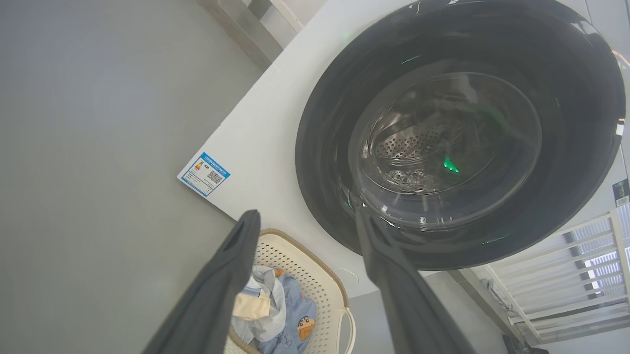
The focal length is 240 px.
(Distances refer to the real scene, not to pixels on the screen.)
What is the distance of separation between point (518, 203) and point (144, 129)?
0.753 metres

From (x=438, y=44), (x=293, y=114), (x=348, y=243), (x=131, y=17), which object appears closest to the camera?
(x=438, y=44)

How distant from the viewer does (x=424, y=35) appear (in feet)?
0.917

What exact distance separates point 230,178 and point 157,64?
430 millimetres

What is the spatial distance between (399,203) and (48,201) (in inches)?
23.70

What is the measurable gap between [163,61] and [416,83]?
68.0 centimetres

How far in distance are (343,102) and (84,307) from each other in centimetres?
47.2

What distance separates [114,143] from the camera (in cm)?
48.1

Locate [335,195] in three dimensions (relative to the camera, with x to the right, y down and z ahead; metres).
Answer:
(0.039, 0.046, 0.439)

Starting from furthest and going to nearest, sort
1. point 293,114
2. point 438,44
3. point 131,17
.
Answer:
point 131,17
point 293,114
point 438,44

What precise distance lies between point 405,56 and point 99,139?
22.05 inches

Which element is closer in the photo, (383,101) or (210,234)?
(383,101)

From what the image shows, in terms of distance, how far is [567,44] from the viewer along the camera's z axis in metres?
0.256

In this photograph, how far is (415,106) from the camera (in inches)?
15.26

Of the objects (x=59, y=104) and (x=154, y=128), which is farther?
(x=154, y=128)

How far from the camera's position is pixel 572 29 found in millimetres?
246

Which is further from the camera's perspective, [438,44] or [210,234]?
[210,234]

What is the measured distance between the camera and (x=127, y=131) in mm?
512

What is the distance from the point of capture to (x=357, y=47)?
0.296 m

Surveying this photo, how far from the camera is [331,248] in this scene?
0.575m

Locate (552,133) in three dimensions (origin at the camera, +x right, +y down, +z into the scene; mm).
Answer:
(337, -51, 331)

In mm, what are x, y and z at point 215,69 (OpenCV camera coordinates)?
(-327, -335, 811)

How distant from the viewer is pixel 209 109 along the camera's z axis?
2.324 ft
